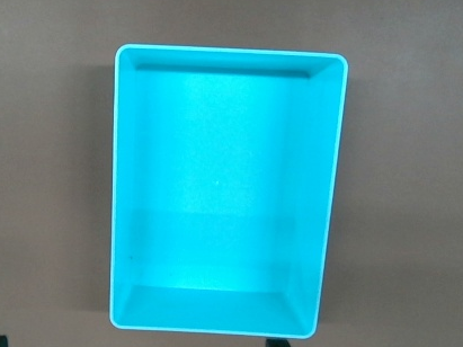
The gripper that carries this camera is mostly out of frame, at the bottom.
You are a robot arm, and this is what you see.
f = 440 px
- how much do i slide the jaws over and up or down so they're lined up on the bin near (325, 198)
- right 18.3 centimeters / up 1.2 centimeters
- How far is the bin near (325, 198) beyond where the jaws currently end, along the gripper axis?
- 31.1 centimeters
